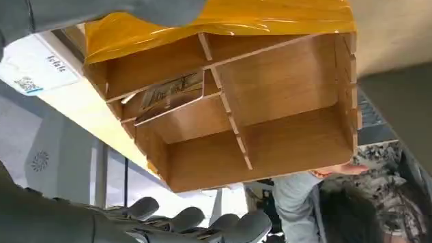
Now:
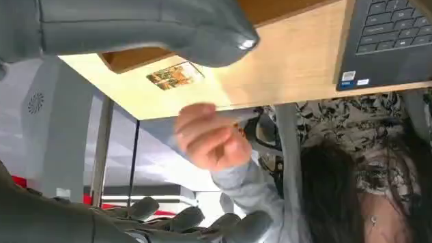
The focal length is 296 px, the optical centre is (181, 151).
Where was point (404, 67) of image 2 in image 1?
[380, 132]
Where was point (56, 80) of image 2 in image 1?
[59, 137]
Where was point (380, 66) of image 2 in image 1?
[363, 134]
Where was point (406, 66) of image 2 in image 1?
[381, 132]
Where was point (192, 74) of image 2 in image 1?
hidden
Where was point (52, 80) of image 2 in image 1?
[55, 137]
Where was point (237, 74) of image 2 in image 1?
hidden
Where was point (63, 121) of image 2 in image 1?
[69, 175]
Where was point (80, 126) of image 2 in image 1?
[83, 178]
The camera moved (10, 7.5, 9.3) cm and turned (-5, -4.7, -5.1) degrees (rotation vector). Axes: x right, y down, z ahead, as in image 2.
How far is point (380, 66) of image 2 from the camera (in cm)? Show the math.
Same point in image 1: (363, 134)
Lens distortion: small
With the camera's turn undone = (363, 134) rotated by (5, 4.7, 5.1) degrees = (402, 125)
Shift in y = 125 - 66 = 59 px
Pixels from centre = 125 - 151 = -26 px
Depth = (focal length * move down - pixels from centre * move ahead) / shift = (296 * 7.5 - (-26) * 9.3) / 59 = (2220 - (-241.8)) / 59 = 2461.8 / 59 = 41.7 cm
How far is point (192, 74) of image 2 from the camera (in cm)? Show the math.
Same point in image 1: hidden, so can't triangulate
Depth ~ 47.2 cm
